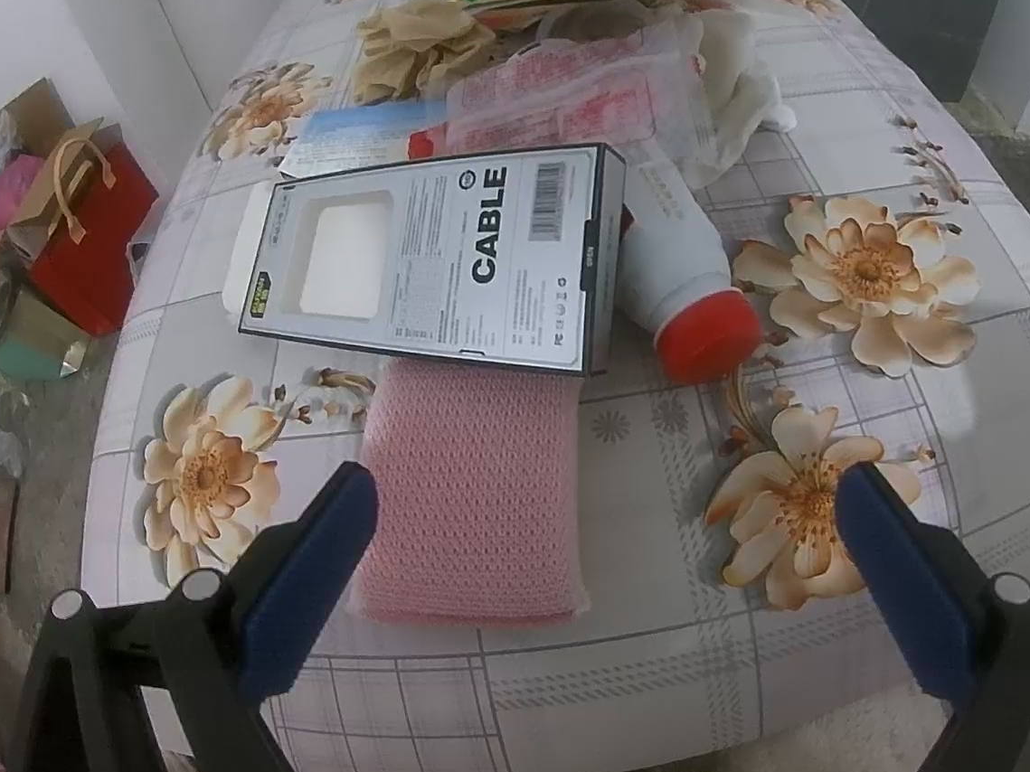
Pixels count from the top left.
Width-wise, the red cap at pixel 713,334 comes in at 41 millimetres.
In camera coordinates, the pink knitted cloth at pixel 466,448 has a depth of 189 millimetres.
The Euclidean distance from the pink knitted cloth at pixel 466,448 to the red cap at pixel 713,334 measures 97 millimetres.
